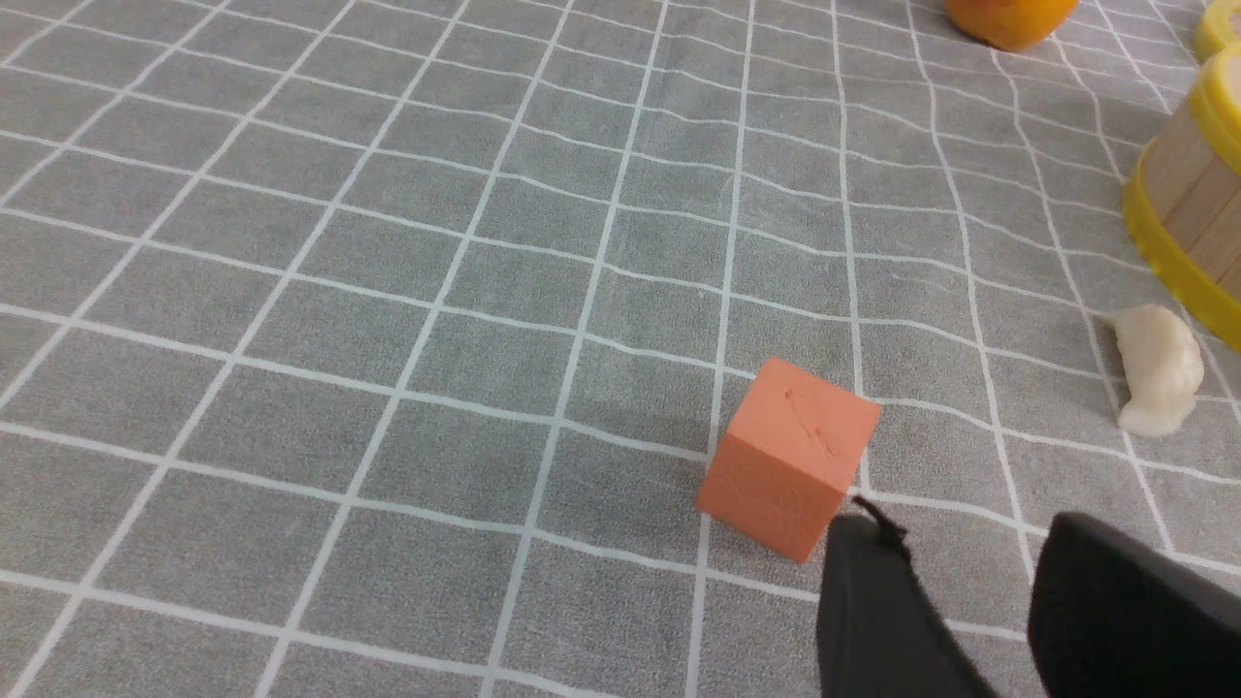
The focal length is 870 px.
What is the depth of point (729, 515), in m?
0.24
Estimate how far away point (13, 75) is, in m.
0.33
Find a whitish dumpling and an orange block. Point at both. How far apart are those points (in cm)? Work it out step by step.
Whitish dumpling: at (1154, 367), depth ≈ 31.0 cm
Orange block: at (790, 456), depth ≈ 22.6 cm
Offset across the image ≈ 14.5 cm
Depth offset = 31.0 − 22.6 = 8.4 cm
Distance = √(offset across the image² + depth offset²) = √(14.5² + 8.4²) = 16.8 cm
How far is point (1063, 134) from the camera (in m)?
0.45
